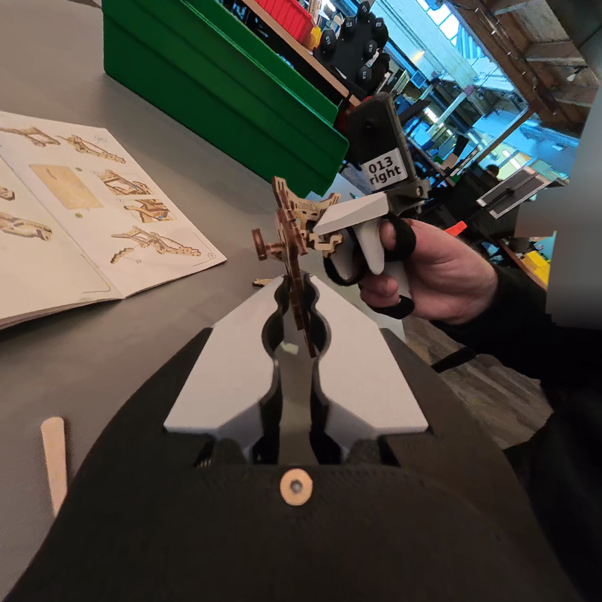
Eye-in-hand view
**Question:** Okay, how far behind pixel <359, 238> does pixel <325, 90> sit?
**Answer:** 1.228 m

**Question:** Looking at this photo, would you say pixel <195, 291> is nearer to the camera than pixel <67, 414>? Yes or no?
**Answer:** No

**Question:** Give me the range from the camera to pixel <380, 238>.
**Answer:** 0.206 m

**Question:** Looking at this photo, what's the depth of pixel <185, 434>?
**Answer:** 0.062 m

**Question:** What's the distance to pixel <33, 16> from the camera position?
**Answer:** 0.276 m

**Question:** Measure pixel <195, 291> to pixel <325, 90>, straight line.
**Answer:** 1.666 m

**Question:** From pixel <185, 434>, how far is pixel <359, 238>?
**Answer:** 0.163 m

